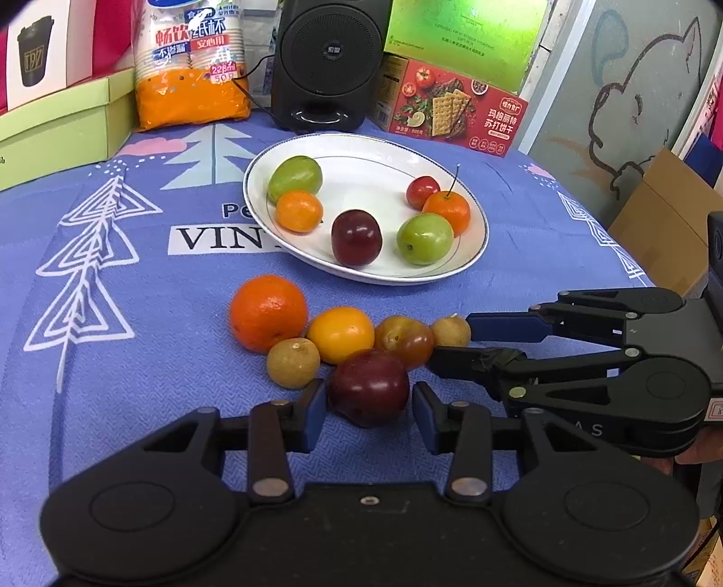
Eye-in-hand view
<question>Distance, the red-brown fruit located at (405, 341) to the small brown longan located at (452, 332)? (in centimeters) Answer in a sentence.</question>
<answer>That's roughly 3 centimetres.</answer>
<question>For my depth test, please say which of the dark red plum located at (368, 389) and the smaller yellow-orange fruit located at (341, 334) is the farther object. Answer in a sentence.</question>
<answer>The smaller yellow-orange fruit sits farther back.</answer>
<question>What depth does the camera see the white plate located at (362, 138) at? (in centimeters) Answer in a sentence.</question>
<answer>The camera is 31 centimetres from the white plate located at (362, 138).</answer>
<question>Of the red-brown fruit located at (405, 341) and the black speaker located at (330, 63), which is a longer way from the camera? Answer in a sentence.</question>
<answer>The black speaker is further.</answer>
